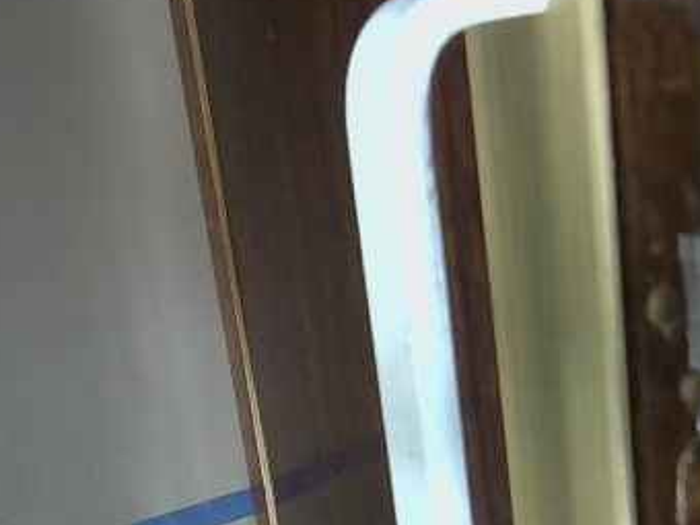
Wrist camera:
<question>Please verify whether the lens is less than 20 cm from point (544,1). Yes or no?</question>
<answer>yes</answer>
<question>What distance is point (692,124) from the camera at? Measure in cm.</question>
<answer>14.1 cm</answer>
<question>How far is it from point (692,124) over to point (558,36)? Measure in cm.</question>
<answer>2.7 cm</answer>
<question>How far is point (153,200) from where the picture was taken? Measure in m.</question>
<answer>0.304 m</answer>
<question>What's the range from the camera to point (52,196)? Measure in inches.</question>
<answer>11.3 in</answer>
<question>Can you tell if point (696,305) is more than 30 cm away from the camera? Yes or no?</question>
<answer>no</answer>
